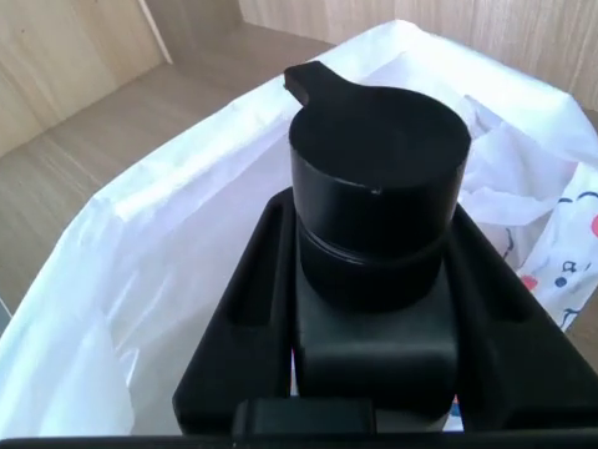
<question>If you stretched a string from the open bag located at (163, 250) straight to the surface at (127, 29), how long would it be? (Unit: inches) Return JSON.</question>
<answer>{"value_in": 16.6}</answer>
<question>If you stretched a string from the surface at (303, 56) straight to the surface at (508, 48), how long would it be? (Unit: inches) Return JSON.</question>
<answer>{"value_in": 10.2}</answer>
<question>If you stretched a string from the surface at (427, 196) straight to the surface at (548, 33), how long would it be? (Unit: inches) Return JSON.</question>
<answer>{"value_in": 15.4}</answer>
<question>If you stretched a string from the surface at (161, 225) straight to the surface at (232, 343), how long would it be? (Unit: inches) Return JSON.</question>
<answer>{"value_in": 7.5}</answer>
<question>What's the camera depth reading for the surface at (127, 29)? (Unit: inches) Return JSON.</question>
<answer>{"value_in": 21.7}</answer>
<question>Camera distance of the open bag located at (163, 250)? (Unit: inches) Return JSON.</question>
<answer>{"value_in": 10.4}</answer>
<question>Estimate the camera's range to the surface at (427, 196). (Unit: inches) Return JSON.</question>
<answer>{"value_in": 2.6}</answer>
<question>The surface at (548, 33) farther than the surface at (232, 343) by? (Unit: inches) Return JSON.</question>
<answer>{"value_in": 10.9}</answer>
